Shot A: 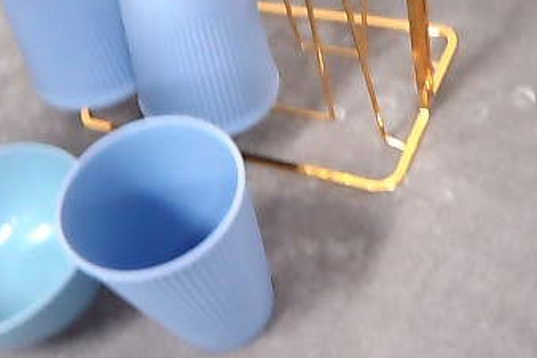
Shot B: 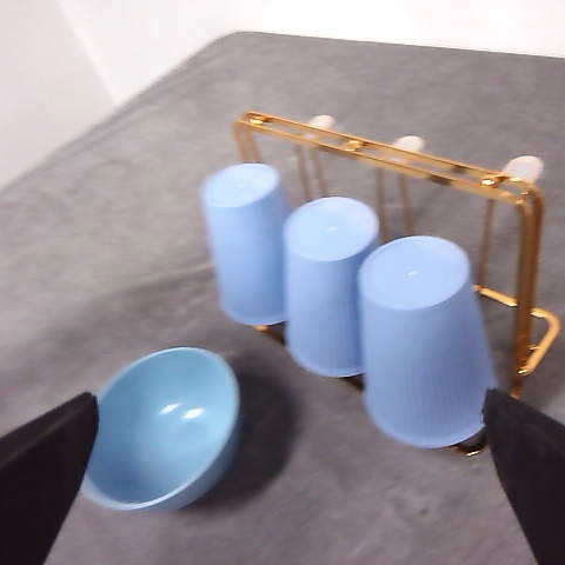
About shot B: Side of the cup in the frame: right.
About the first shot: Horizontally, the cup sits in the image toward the left.
